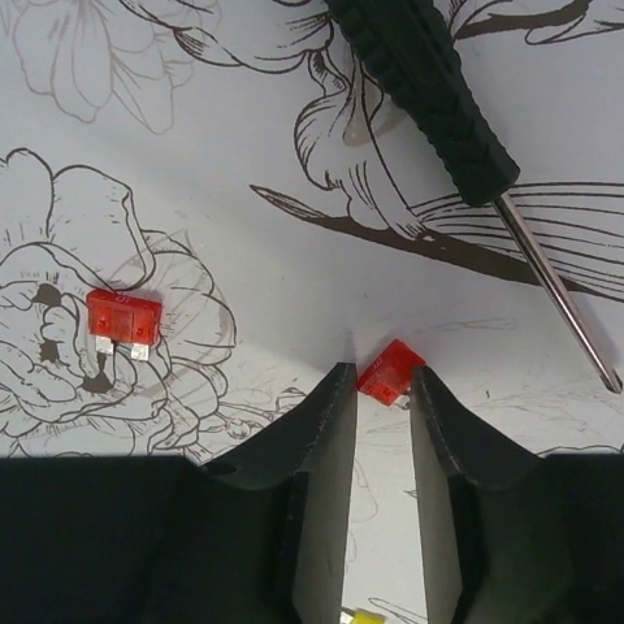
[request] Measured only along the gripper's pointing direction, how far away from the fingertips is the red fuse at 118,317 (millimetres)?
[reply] Something like 7 mm.
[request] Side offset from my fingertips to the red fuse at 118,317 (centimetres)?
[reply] It comes to 7 cm to the left.
